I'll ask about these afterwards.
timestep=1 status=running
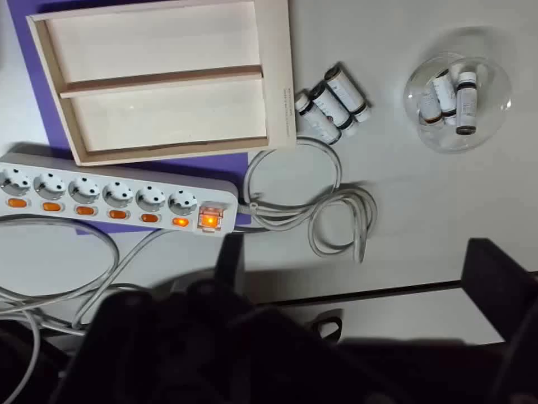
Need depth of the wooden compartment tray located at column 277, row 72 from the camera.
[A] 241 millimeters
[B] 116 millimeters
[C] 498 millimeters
C
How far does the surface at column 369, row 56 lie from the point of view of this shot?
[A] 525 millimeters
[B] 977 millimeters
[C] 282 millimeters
A
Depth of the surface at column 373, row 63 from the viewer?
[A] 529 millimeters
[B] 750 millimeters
A
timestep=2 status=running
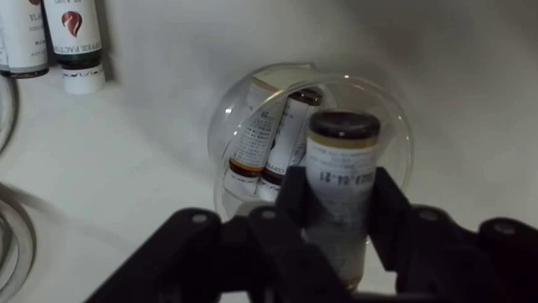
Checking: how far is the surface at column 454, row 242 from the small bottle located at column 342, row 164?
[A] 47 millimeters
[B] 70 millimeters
A
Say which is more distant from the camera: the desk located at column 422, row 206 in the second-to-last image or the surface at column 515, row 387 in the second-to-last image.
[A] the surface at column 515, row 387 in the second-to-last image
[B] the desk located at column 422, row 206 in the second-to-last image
B
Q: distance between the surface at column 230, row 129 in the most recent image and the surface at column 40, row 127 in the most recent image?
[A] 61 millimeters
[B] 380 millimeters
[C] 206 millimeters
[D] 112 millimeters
D
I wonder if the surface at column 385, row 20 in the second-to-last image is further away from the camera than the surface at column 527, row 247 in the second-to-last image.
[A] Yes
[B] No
B
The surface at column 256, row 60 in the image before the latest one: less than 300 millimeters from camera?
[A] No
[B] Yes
A
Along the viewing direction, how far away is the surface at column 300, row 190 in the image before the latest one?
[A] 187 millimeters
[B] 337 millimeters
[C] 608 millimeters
C
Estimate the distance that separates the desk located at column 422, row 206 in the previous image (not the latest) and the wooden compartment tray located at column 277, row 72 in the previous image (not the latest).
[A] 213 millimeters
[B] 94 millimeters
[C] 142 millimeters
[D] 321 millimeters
D
